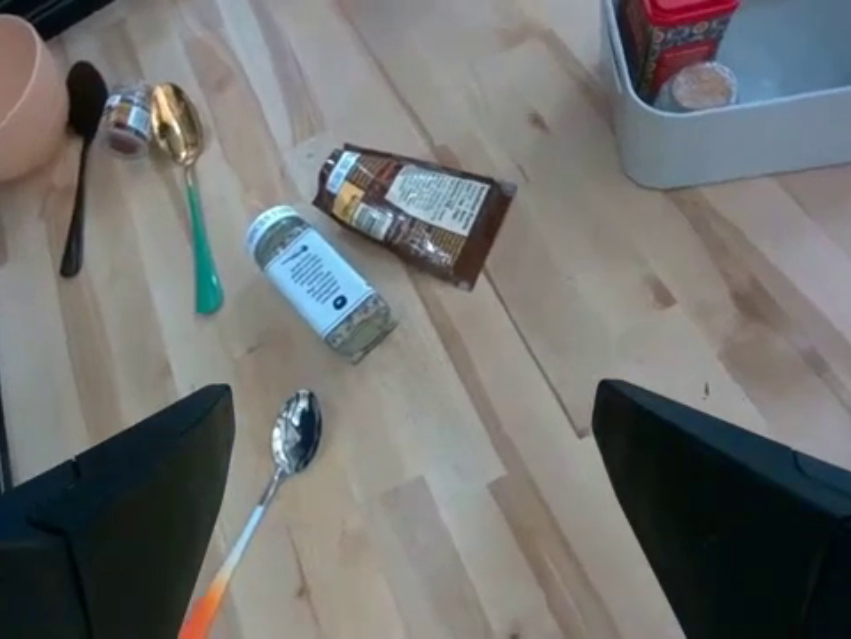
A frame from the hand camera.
Input: From the tips of the fingers, how far is it to the red-lidded container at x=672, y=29?
Output: Around 29.9 cm, I'd say.
Input: What is the separation between the fingertips and the small spice jar at x=334, y=299?
Output: 23.7 cm, roughly.
Input: Quick one: fingertip distance to the brown packet at x=424, y=206?
Output: About 29.4 cm straight-line.
